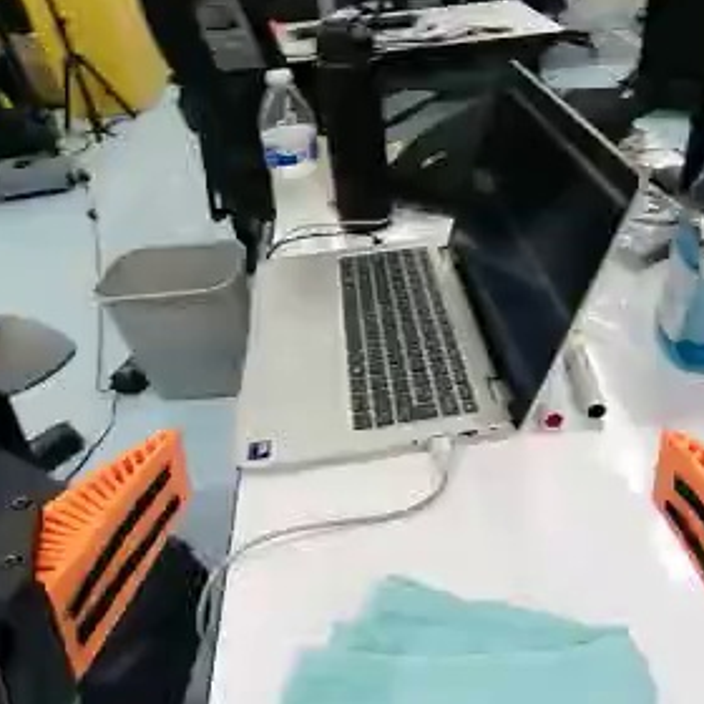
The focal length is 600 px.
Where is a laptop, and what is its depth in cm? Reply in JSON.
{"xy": [383, 350], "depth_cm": 56.5}
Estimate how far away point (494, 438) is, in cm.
48.1
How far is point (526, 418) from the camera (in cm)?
47.4
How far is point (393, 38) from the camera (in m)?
1.86
